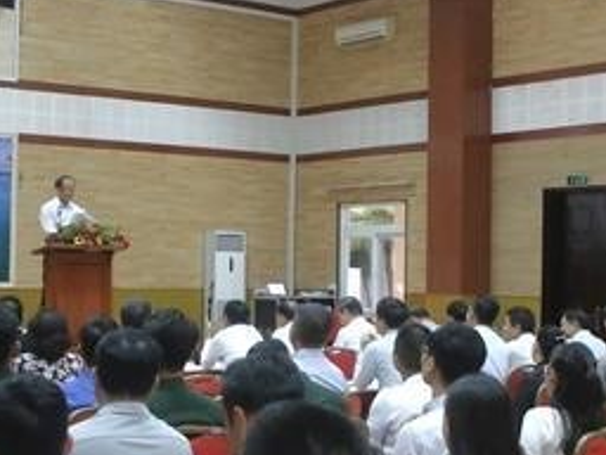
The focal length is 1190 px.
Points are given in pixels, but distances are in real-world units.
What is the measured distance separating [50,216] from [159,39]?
11.6ft

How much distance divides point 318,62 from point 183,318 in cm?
1117

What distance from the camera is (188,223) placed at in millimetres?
15094

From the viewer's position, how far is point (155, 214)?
582 inches

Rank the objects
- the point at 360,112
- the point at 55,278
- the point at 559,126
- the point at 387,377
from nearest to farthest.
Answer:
the point at 387,377 → the point at 55,278 → the point at 559,126 → the point at 360,112

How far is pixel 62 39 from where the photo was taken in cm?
1410

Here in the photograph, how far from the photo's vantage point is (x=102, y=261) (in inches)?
428

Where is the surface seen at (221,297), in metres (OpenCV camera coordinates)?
(-1.03, 0.88, 14.97)

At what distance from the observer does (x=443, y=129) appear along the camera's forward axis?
13.7 m

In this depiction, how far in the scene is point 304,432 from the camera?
189cm

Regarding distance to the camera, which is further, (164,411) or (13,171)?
(13,171)

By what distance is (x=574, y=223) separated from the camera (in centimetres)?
1293

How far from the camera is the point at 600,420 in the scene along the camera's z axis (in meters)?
4.61

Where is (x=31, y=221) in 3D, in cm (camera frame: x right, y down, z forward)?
(-316, -7, 1386)

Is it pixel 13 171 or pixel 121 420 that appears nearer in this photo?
pixel 121 420

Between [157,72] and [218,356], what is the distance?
7.80 meters

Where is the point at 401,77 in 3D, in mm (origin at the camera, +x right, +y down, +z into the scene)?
(1221, -1864, 14744)

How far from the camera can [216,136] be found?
50.4ft

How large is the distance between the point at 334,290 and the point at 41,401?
1289cm

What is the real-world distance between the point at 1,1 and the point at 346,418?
39.9ft

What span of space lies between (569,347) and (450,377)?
1.92 ft

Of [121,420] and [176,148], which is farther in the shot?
[176,148]

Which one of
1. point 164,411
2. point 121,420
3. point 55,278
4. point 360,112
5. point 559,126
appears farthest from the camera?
point 360,112
